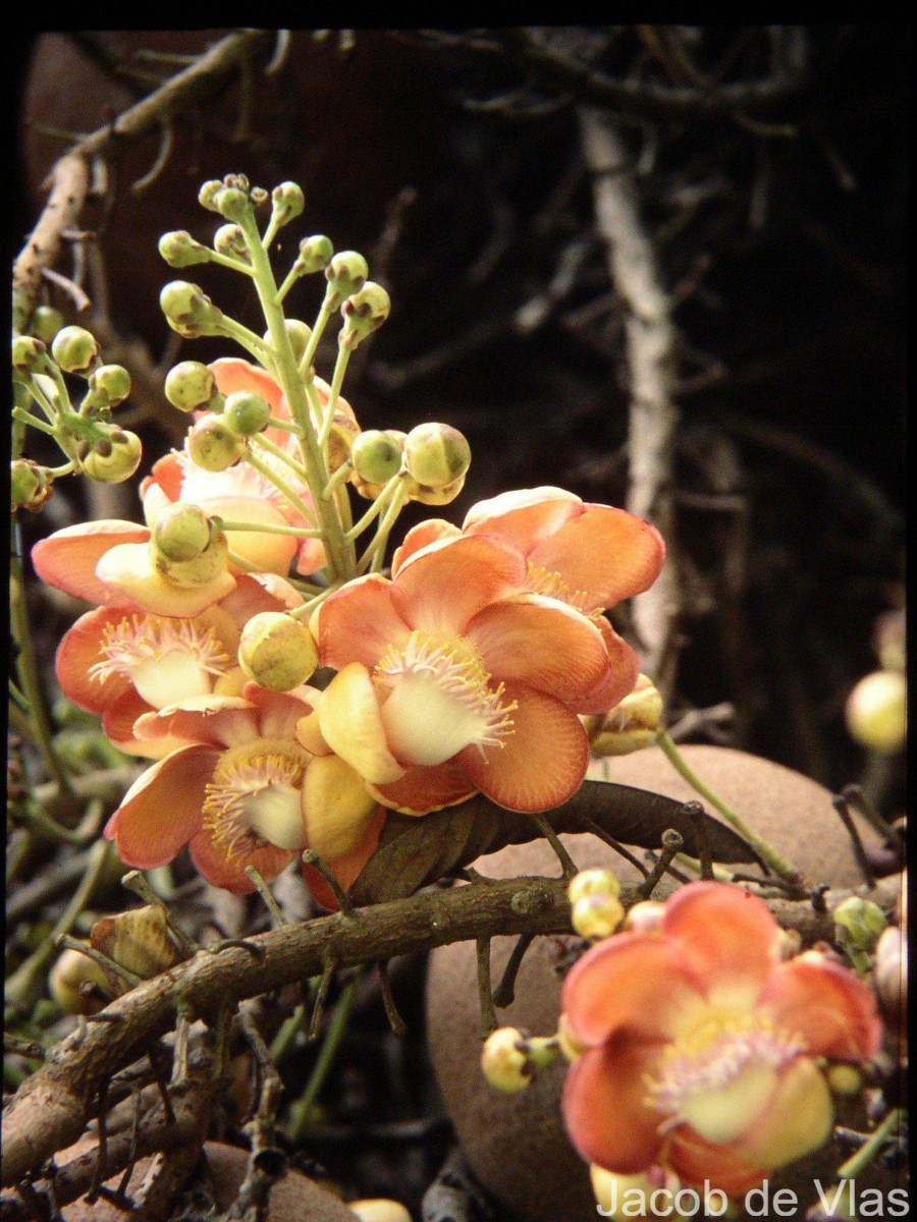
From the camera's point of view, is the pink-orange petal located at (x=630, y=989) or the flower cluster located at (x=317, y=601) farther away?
the flower cluster
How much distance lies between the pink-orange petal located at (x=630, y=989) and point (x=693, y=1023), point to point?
about 21 millimeters
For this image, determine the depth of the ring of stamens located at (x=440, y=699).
about 542 millimeters
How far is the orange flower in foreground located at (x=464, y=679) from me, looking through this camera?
about 546 millimeters
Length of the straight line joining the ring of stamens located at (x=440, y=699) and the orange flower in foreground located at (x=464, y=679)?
about 9 millimeters
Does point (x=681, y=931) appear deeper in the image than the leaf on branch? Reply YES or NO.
NO
